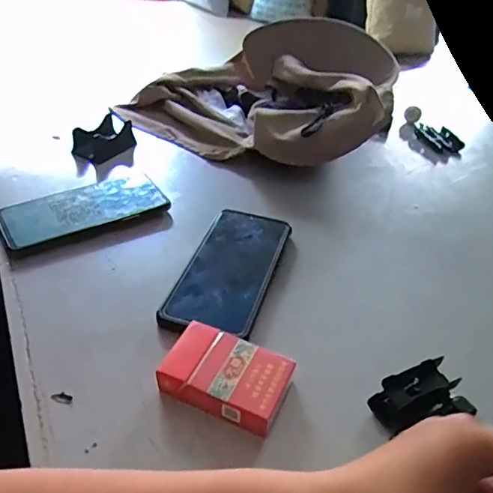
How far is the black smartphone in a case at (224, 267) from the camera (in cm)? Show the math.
Endpoints: (229, 209), (180, 331)
Actual span ≈ 12.3 cm
Span in pixels = √((229 - 180)² + (331 - 209)²) = 131 px
Focal length ≈ 500 px
Depth = focal length × actual span / span in pixels = 500 × 12.3 / 131 = 46.9 cm
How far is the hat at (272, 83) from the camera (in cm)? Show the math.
Endpoints: (112, 108), (392, 108)
Actual span ≈ 38.2 cm
Span in pixels = 392 - 112 = 280 px
Depth = focal length × actual span / span in pixels = 500 × 38.2 / 280 = 68.2 cm
